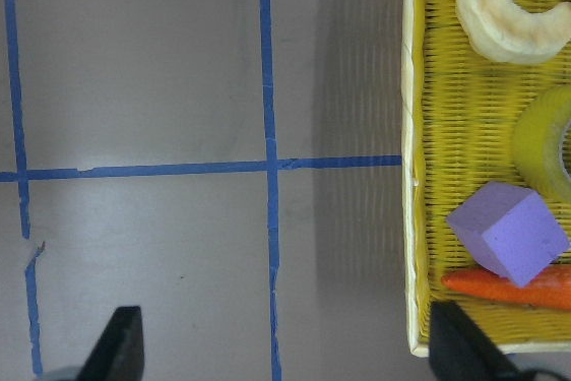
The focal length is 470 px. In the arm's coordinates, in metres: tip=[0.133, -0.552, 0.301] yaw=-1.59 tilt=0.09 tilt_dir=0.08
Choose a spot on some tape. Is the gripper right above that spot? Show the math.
Tape: at (545, 122)
Going straight down, the gripper lands at: (264, 194)
Gap right in the image ~ 0.242 m
Gap up in the image ~ 0.066 m
Image right, in the arm's axes = (cos(yaw), sin(yaw)) = (cos(-1.59), sin(-1.59)) = (-0.019, -1.000)
Image up, in the arm's axes = (-sin(yaw), cos(yaw)) = (1.000, -0.019)
Move = gap right * image right + gap up * image up = 0.242 * (-0.019, -1.000) + 0.066 * (1.000, -0.019) = (0.061, -0.243) m
New position = tip + move = (0.133, -0.552) + (0.061, -0.243) = (0.194, -0.795) m
Length of the move = sqrt(0.061**2 + (-0.243)**2) = 0.251 m
Lined up (within 0.02 m)? 0.251 >= 0.02, so no
